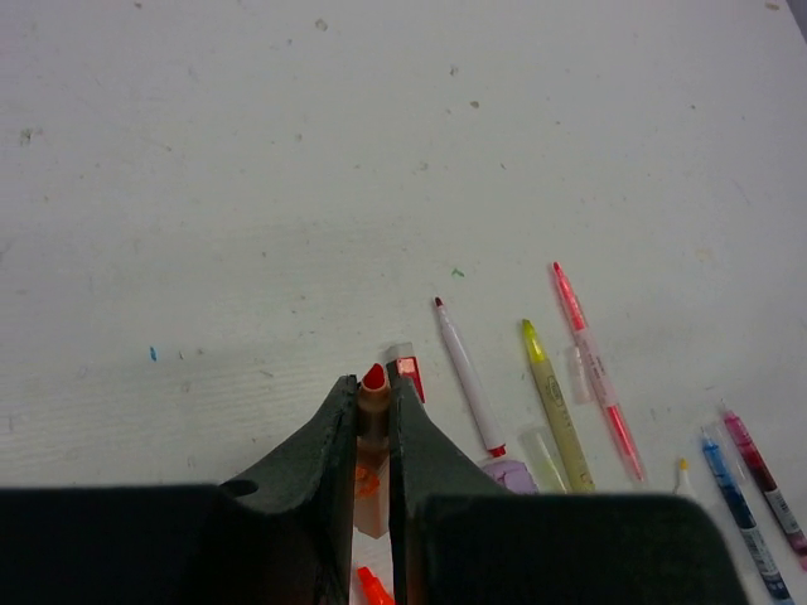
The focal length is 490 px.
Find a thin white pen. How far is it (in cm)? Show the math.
Position in the image: (469, 378)
Edges: (436, 297), (499, 455)
Size in the image = √((499 − 436)² + (455 − 297)²) = 170 px
True size ≈ 8.8 cm
Distance from the camera = focal length × true size ÷ size in the image = 490 × 8.8 ÷ 170 = 25.4 cm
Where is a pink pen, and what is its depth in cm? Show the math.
Position in the image: (603, 390)
Edges: (553, 263), (640, 481)
Size in the image = √((640 − 553)² + (481 − 263)²) = 235 px
True size ≈ 14.0 cm
Distance from the camera = focal length × true size ÷ size in the image = 490 × 14.0 ÷ 235 = 29.2 cm
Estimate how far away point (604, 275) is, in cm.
32.9
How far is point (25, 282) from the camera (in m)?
0.193
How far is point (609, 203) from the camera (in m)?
0.354
